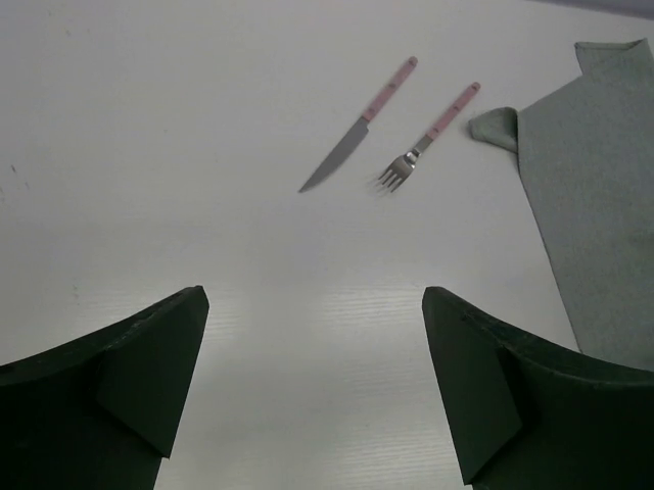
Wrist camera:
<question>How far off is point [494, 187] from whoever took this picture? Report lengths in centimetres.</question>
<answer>48.4 centimetres from the camera.</answer>
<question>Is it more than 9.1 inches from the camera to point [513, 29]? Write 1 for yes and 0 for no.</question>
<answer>1</answer>
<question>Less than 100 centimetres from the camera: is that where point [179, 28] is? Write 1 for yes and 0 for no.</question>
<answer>1</answer>
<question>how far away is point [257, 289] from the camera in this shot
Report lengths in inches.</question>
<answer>Approximately 15.4 inches.</answer>
